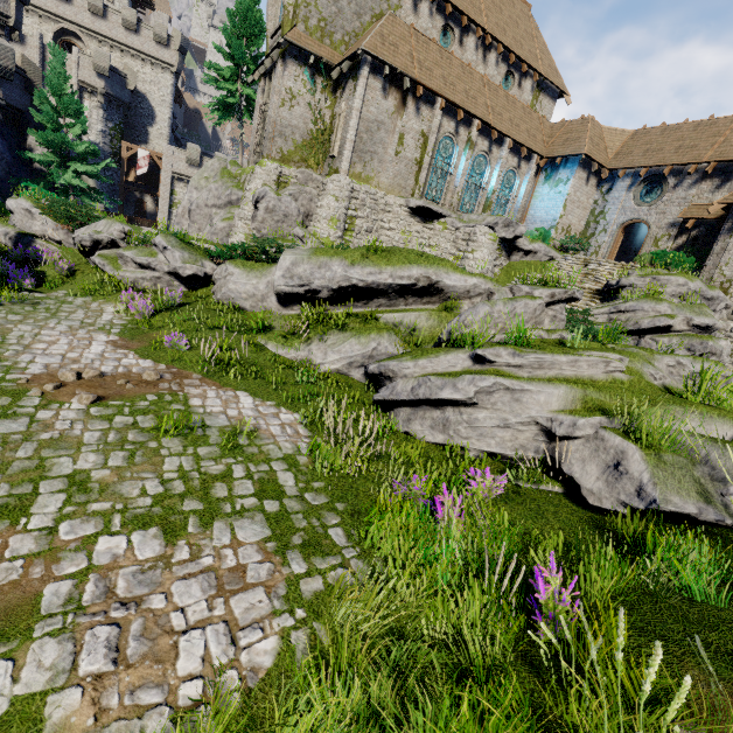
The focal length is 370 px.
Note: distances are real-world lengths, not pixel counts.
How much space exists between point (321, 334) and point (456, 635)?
8.29 meters

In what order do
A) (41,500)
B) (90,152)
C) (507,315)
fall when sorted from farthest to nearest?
(90,152)
(507,315)
(41,500)

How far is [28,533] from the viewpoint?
3.81 metres

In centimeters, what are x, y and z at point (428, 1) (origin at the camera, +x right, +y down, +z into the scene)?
(371, -2161, 2196)

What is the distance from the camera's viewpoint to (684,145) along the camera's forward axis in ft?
73.3

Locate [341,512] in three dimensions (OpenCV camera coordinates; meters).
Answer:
(-0.35, 2.05, 5.23)

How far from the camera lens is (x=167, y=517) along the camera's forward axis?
4.41m

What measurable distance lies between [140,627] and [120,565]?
77 centimetres

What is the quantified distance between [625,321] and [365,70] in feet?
56.8

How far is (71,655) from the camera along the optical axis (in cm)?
287

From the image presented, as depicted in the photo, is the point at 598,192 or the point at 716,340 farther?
the point at 598,192

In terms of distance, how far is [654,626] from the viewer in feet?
11.7

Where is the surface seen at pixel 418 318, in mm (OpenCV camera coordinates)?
(1610, -1499, 11519)

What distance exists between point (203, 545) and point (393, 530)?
2.31m

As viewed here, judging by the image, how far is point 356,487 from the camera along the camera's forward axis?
5.97 meters

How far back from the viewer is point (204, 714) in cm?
279

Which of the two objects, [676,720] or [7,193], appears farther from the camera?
[7,193]

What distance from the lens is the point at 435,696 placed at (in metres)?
2.99

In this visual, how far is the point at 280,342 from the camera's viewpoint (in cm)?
1083

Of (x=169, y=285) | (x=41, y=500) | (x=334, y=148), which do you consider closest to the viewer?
(x=41, y=500)

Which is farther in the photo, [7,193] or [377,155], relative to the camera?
[7,193]

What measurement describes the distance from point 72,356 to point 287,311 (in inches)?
245

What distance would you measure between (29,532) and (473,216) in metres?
22.3
